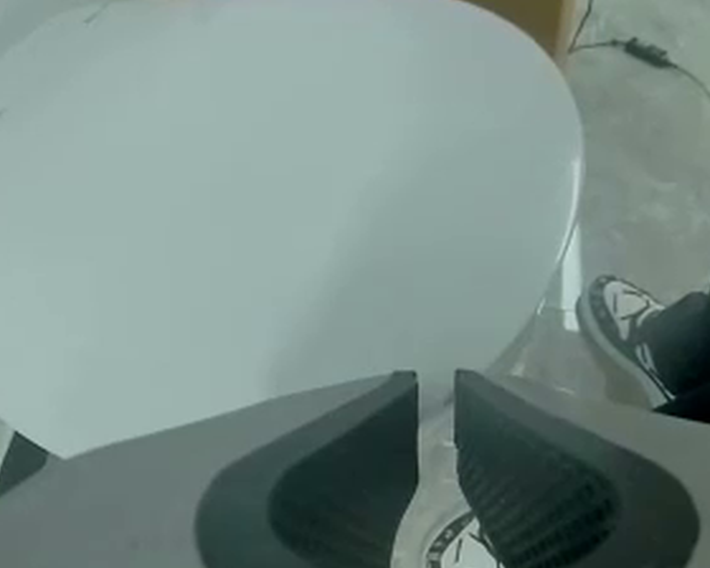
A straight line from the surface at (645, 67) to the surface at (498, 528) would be 112.4 cm long.
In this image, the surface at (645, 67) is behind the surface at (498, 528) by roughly 60.9 cm.
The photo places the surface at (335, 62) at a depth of 20.7 cm.
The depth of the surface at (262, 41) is 23.2 cm.
